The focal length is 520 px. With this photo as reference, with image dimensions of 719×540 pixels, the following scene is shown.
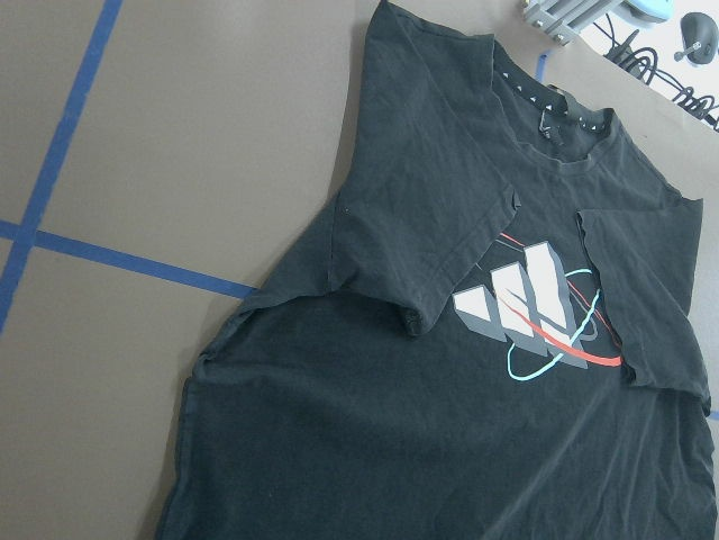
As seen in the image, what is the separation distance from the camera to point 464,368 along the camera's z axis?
0.433 meters

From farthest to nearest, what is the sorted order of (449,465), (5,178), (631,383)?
(631,383) → (449,465) → (5,178)

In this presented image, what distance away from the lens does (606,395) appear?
1.673 ft

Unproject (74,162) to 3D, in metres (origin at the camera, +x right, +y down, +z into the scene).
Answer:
(-0.179, -0.069, 0.328)

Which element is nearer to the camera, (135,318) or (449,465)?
(135,318)

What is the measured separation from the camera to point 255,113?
395 millimetres

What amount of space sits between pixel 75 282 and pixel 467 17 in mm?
448

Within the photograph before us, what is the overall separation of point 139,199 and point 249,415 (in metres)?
0.159

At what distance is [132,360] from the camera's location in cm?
32.1

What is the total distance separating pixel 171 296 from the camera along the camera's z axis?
0.340 m

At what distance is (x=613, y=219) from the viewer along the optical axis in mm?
566

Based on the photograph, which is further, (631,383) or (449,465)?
(631,383)

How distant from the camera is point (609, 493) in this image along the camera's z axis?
0.485 metres

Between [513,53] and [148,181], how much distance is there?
0.409 meters

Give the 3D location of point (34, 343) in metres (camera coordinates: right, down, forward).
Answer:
(-0.187, 0.040, 0.298)

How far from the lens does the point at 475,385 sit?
435 mm

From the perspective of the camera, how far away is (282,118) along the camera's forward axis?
406mm

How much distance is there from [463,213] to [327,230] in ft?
0.453

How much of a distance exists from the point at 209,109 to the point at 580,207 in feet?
1.263

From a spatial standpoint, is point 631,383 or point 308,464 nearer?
point 308,464

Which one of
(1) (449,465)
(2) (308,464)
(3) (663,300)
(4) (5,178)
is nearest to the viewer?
(4) (5,178)

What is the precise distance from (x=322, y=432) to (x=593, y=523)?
11.06 inches

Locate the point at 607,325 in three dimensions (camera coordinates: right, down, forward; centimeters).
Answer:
(25.3, 5.4, 53.4)
